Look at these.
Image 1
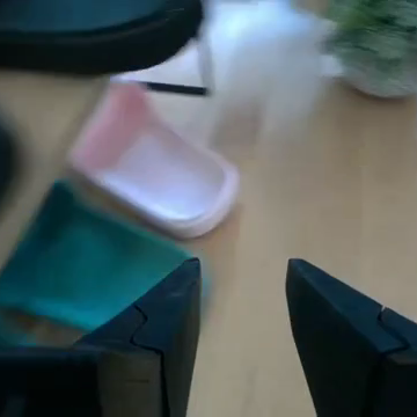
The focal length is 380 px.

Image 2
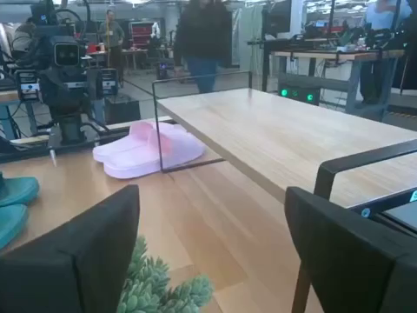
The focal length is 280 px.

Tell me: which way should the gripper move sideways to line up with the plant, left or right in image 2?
left
